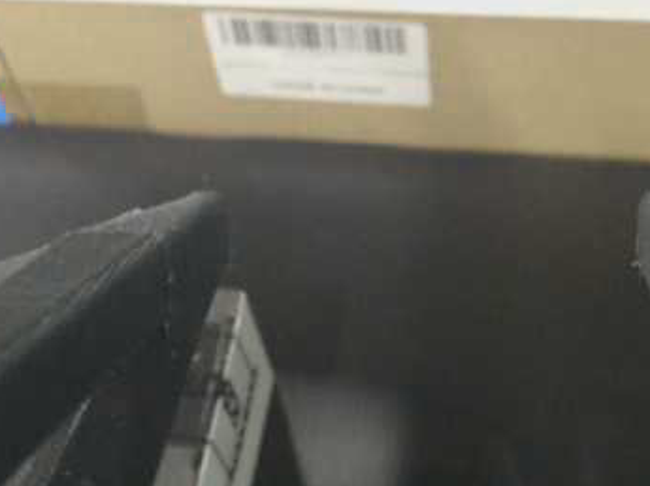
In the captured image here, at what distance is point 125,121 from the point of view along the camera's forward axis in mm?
432

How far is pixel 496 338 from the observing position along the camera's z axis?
14.77 inches

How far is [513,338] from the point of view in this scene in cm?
37.4

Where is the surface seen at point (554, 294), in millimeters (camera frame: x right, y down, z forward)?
(72, 16, 381)

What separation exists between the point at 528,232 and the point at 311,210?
0.072 metres

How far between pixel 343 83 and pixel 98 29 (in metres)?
0.079

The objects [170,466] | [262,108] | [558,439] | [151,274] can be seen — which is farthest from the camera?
[262,108]

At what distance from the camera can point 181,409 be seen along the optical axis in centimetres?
31.2

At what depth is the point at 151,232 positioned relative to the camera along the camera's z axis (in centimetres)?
13.5

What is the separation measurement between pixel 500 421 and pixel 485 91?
10.5 centimetres

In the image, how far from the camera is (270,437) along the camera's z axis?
36.6cm

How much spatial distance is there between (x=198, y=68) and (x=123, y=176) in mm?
49

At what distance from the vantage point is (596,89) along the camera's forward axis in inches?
15.03

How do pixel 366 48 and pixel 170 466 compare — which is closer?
pixel 170 466

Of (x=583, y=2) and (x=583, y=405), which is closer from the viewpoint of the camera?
(x=583, y=2)

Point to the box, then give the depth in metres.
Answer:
(211, 445), 0.311 metres

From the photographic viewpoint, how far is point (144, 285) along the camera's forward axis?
0.127 meters

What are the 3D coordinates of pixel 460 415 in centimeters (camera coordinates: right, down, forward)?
(4.0, 5.1, 36.3)
